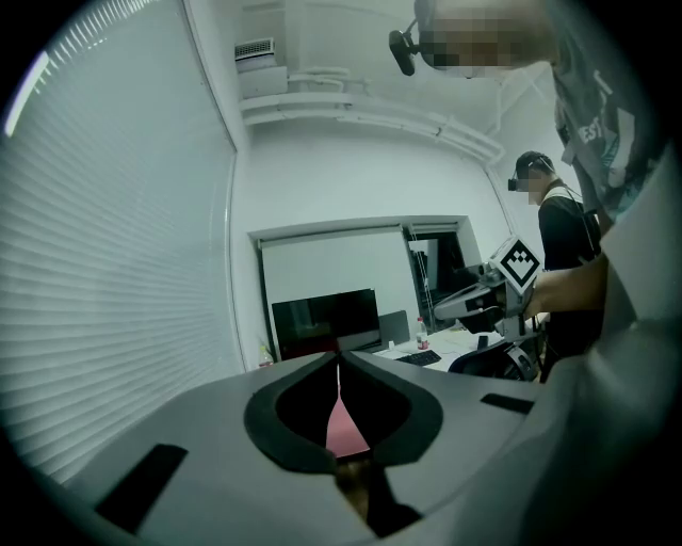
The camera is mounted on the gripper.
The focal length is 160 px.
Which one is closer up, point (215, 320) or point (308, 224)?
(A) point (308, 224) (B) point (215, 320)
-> B
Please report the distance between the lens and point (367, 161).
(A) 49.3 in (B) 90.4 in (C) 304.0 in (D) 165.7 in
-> A
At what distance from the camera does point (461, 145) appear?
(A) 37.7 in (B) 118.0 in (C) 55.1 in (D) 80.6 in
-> C
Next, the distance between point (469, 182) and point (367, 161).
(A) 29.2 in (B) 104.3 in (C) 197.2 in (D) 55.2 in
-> D
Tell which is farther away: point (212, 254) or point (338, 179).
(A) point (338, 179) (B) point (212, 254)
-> A
